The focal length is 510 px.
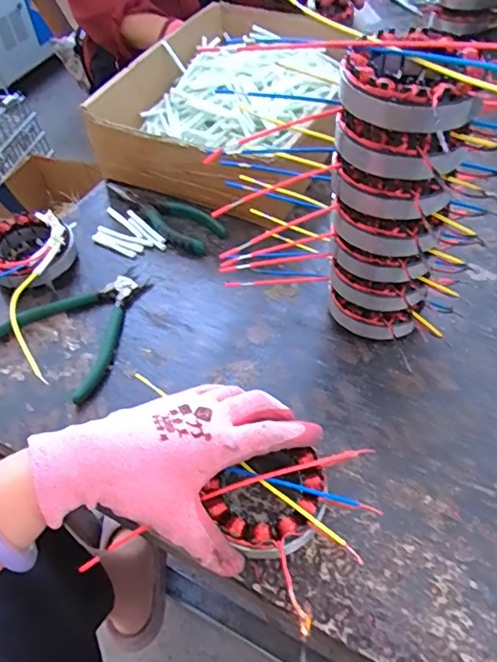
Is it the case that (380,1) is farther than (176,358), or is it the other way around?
(380,1)

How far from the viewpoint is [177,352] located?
459mm

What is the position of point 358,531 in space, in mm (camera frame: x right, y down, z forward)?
(76, 138, 353)

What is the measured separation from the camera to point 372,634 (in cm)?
31.3

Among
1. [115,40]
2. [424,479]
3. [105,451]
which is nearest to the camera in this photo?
[105,451]

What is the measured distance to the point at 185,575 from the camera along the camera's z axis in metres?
0.716

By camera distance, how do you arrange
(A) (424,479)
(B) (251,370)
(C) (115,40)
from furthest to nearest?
(C) (115,40) → (B) (251,370) → (A) (424,479)

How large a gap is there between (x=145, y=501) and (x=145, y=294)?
24.5cm

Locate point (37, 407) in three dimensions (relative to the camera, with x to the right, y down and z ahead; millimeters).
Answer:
(-175, 63, 428)

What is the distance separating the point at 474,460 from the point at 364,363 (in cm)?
11.5

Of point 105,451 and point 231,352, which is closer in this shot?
point 105,451

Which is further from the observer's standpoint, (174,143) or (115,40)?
(115,40)

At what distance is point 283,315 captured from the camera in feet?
1.578

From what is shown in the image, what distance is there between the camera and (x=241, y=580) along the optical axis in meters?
0.336

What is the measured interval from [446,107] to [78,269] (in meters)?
0.378

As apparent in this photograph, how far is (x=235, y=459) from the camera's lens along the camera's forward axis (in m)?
0.322

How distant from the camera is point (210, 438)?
31.6 centimetres

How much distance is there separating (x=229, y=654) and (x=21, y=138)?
1.138m

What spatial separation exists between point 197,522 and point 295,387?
0.151 meters

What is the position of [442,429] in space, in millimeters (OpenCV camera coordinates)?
(153, 77, 400)

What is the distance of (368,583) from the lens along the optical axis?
0.331 meters

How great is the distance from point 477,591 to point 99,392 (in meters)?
0.314

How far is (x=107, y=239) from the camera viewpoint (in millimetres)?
539
